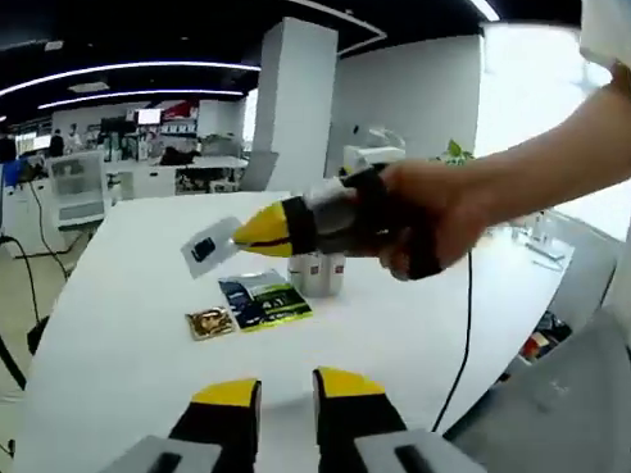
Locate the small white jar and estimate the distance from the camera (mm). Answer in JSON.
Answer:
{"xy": [317, 273], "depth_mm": 438}

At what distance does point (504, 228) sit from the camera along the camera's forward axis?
48.38 inches

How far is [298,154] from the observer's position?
2.96 metres

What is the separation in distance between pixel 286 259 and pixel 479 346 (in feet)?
1.39

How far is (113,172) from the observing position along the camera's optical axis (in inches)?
72.64

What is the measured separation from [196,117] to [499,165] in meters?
6.16

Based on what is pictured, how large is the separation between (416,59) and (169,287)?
11.268 ft

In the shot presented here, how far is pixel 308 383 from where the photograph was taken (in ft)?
0.91

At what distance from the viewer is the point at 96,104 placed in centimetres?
383.9

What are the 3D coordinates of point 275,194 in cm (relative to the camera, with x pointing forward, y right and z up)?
(122.5, -18.4, 19.5)

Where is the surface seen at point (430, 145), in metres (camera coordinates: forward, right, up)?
(2.660, 1.271, 0.993)

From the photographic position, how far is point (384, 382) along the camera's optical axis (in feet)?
0.94

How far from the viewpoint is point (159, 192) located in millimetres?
2074

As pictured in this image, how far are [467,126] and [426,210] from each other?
273.0 cm

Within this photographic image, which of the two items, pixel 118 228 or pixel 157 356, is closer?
pixel 157 356

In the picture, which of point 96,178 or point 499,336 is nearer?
point 499,336

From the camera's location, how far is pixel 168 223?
716 millimetres

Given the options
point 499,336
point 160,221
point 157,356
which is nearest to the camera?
point 157,356
